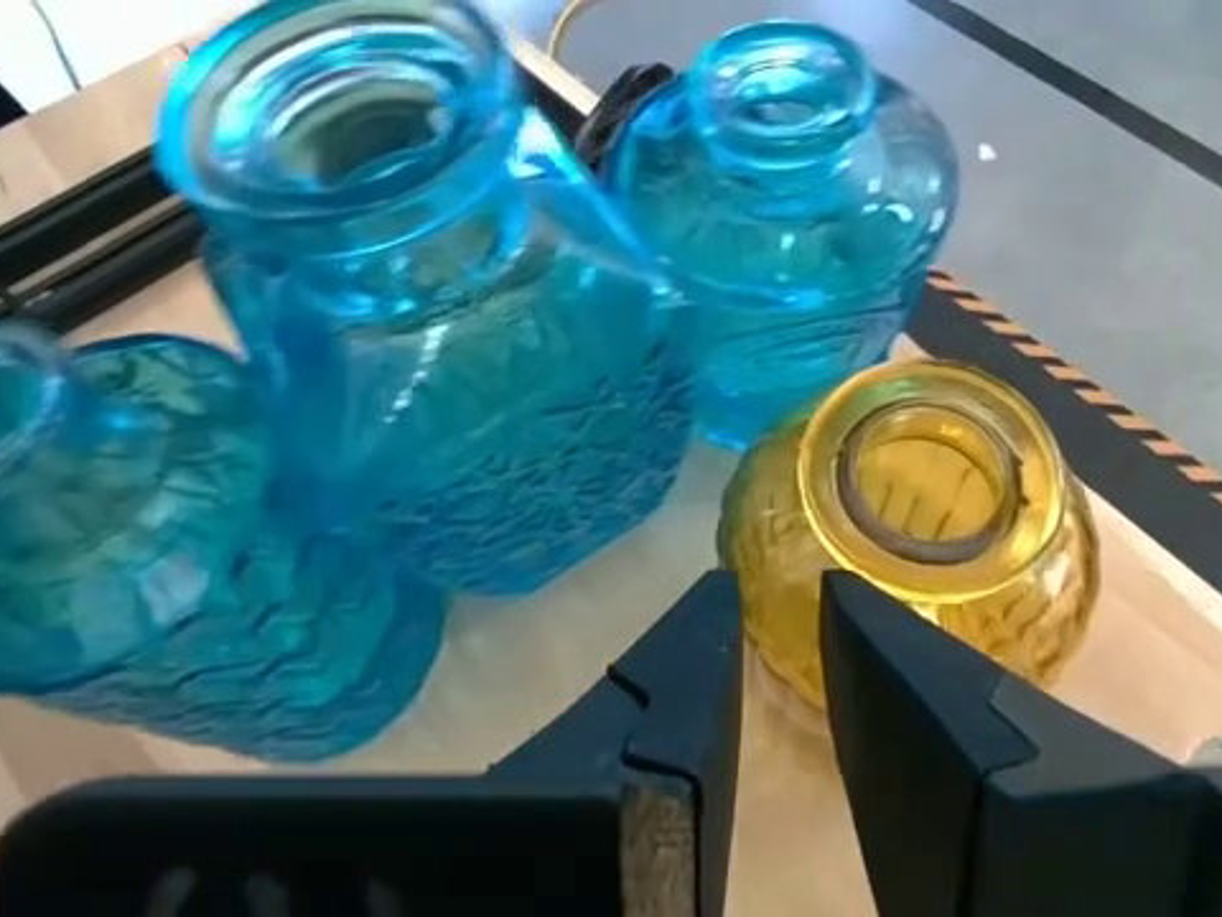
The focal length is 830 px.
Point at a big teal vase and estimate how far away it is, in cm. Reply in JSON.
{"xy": [439, 281], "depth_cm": 11.6}
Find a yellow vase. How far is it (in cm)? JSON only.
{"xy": [910, 487], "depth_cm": 13.5}
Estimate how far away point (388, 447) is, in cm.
12.6
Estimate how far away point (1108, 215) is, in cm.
154.6
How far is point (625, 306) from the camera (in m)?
0.13
